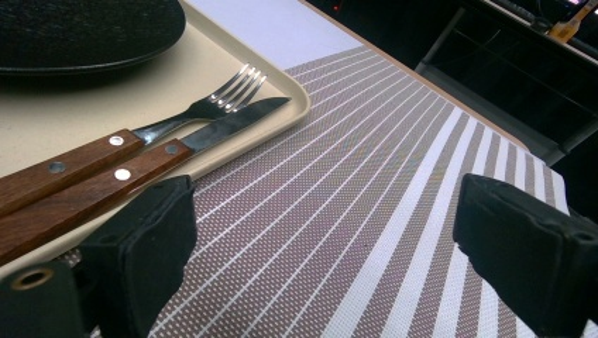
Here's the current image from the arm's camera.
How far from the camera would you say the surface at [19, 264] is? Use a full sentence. In this image, the depth of the surface at [19, 264] is roughly 3.8 inches.
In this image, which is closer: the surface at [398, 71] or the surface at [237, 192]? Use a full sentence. Looking at the surface at [398, 71] and the surface at [237, 192], the camera sits closer to the surface at [237, 192].
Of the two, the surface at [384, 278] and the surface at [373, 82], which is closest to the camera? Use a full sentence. Looking at the surface at [384, 278] and the surface at [373, 82], the camera sits closer to the surface at [384, 278].
